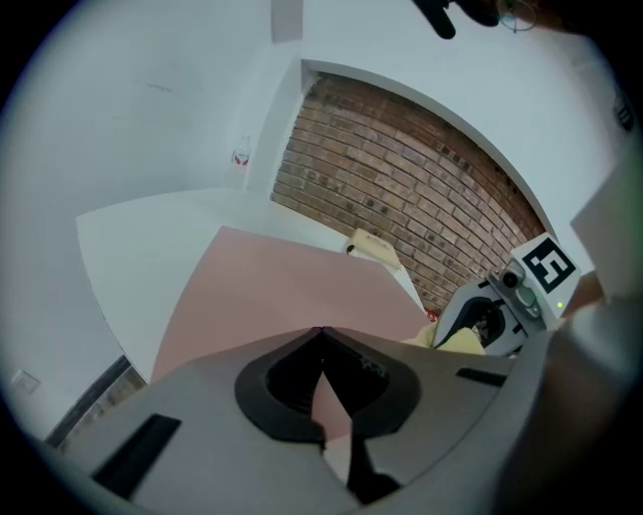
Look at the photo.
Comparing the point at (363, 133) and the point at (200, 281), the smaller distance from the camera belongs to the point at (200, 281).
Comparing the point at (365, 348) and the point at (416, 168), the smaller distance from the camera belongs to the point at (365, 348).
Comparing the point at (247, 219) and the point at (271, 300), the smaller distance from the camera belongs to the point at (271, 300).
